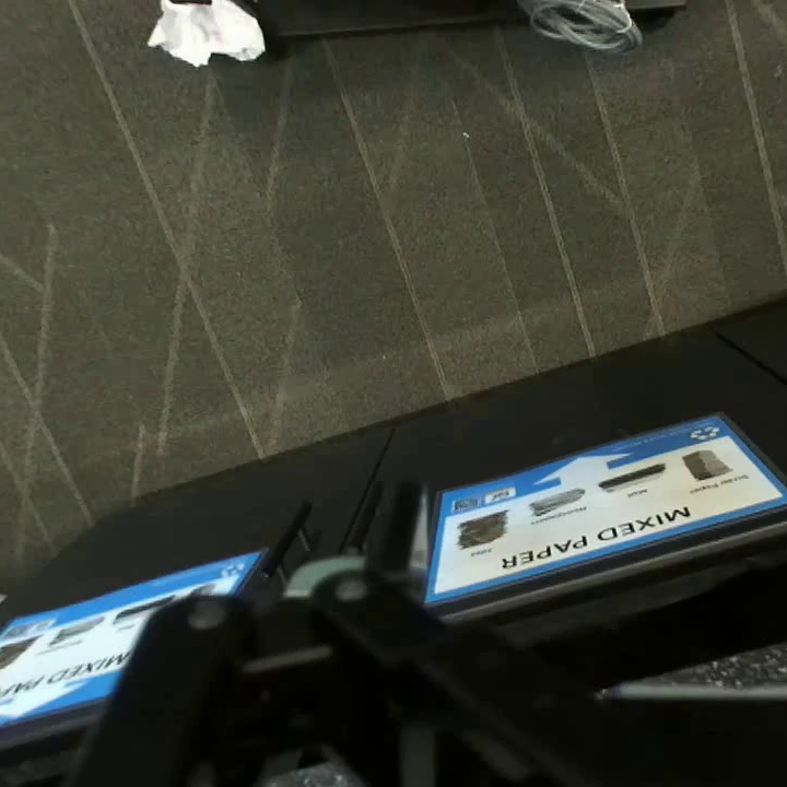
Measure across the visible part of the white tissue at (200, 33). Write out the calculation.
Physical span ≈ 14.0 cm
Opposite edges: (152, 33), (261, 33)
Apparent span = 261 - 152 = 109 px
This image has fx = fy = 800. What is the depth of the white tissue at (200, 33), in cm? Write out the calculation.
Distance from the camera = focal length * physical span / apparent span = 800 * 14.0 / 109 = 102.8 cm
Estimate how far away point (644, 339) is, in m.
1.199
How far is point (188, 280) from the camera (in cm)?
119.6
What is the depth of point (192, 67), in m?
1.117
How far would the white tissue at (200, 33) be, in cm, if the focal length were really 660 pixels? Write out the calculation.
Distance from the camera = focal length * physical span / apparent span = 660 * 14.0 / 109 = 84.8 cm
